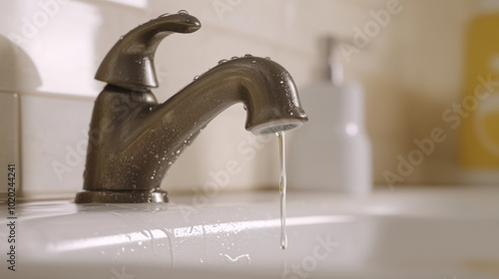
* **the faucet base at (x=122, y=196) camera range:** 59.2 centimetres.
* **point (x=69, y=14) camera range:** 67.1 centimetres.
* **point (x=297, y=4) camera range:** 94.3 centimetres.
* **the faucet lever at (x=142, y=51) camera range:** 58.0 centimetres.
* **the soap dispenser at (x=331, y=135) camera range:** 89.3 centimetres.
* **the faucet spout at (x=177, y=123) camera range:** 57.3 centimetres.
